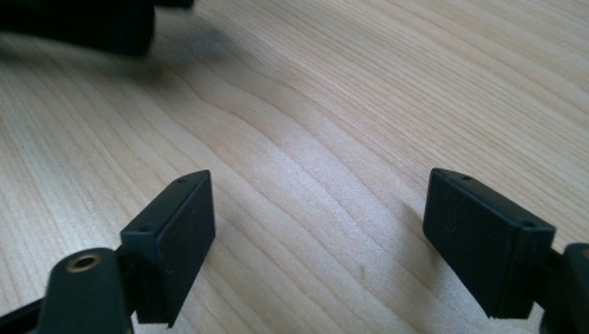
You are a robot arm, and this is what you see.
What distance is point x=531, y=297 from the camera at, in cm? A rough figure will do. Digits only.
6
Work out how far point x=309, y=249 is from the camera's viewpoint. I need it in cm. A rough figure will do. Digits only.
10
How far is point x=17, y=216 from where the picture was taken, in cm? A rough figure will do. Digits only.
11
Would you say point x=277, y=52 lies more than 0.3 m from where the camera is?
No
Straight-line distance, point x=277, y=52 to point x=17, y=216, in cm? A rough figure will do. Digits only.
12
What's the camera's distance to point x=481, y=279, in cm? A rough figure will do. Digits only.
7
